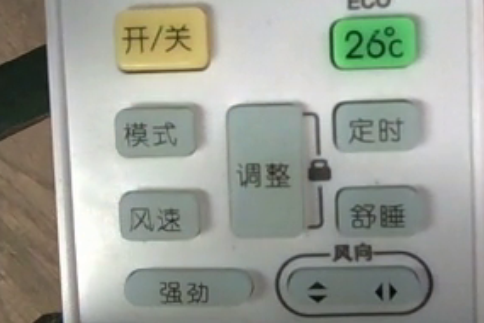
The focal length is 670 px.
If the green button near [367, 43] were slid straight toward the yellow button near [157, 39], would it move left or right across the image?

left

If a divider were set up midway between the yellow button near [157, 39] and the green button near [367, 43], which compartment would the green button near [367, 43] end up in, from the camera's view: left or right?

right

